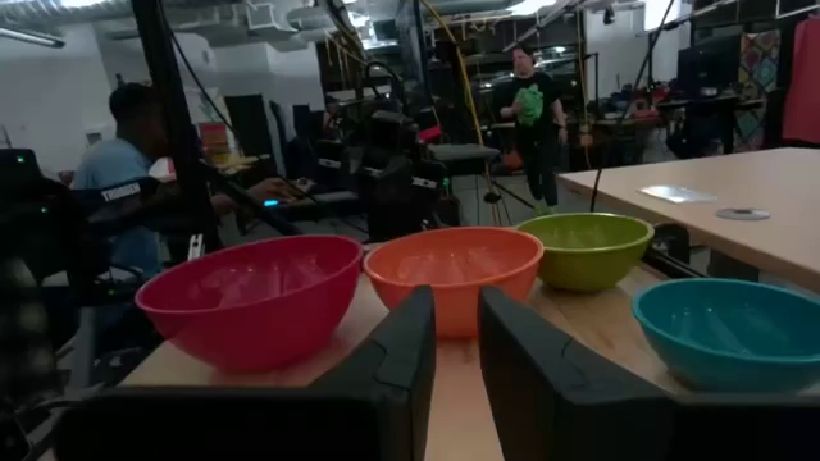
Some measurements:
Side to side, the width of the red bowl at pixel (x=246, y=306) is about 189 mm.
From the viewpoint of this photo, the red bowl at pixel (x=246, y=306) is 368 mm away.
